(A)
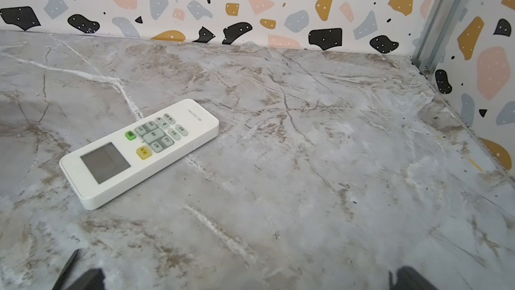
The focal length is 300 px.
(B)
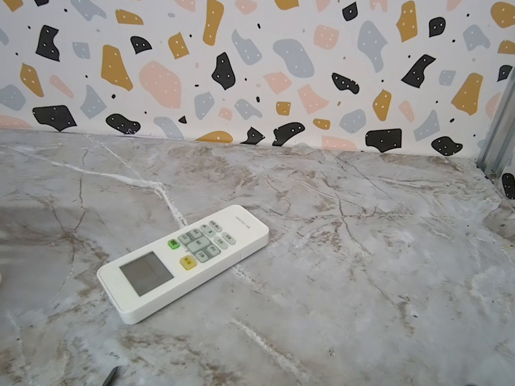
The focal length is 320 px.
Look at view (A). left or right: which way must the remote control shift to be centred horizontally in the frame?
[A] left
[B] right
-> B
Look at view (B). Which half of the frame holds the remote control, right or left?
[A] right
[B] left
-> B
